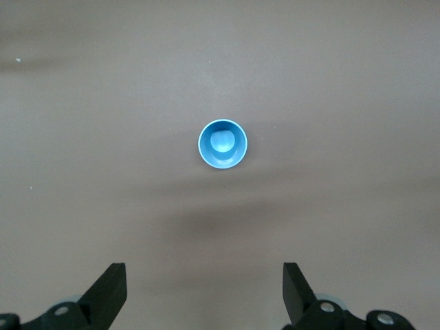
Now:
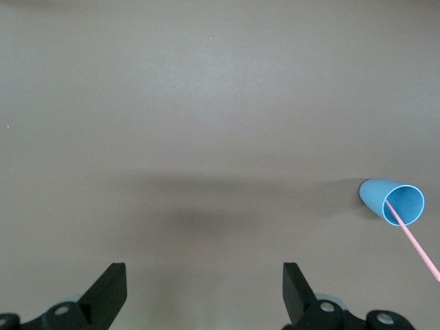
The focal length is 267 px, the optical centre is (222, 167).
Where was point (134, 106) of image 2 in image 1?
[147, 143]
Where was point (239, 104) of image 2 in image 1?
[251, 121]
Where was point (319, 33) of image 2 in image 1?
[318, 33]
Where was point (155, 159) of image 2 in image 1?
[177, 192]
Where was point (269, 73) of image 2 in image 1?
[275, 84]
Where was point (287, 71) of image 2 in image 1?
[293, 79]
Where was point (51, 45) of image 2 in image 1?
[57, 101]
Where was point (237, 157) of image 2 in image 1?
[259, 174]
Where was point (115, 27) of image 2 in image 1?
[114, 71]
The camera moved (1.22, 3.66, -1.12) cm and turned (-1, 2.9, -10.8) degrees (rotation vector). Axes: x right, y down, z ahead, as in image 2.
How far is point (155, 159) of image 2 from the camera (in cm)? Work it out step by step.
Same point in image 1: (177, 192)
Lens distortion: small
With the camera's turn undone = (177, 192) rotated by (1, -2.9, 10.8) degrees = (160, 177)
Shift in y = 177 - 159 = 18 px
Pixels from centre = 177 - 167 = 10 px
Depth = (focal length * move down - pixels from centre * move ahead) / shift = (267 * 3.66 - 10 * (-1.12)) / 18 = (977.22 - (-11.2)) / 18 = 988.42 / 18 = 54.9 cm
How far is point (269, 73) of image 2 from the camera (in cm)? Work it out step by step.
Same point in image 1: (275, 84)
Lens distortion: small
With the camera's turn undone = (275, 84) rotated by (1, -2.9, 10.8) degrees = (276, 90)
Shift in y = 90 - 73 = 17 px
Pixels from centre = 90 - 167 = -77 px
Depth = (focal length * move down - pixels from centre * move ahead) / shift = (267 * 3.66 - (-77) * (-1.12)) / 17 = (977.22 - 86.24) / 17 = 890.98 / 17 = 52.4 cm
